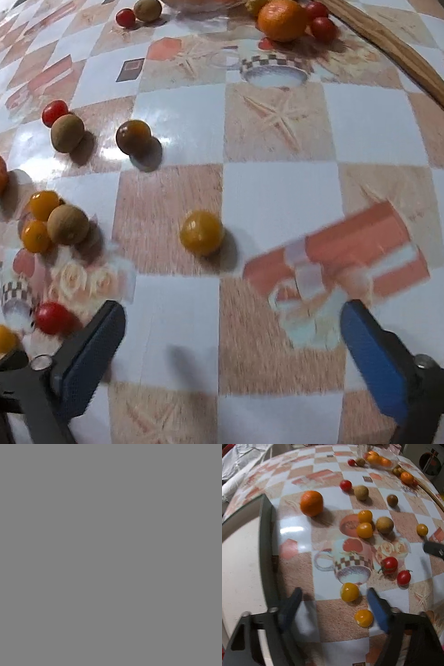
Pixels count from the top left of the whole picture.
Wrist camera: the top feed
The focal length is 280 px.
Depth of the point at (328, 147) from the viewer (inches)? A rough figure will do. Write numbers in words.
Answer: Six inches.
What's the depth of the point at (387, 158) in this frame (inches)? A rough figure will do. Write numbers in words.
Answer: Six inches.
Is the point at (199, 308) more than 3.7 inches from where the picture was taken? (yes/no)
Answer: Yes.
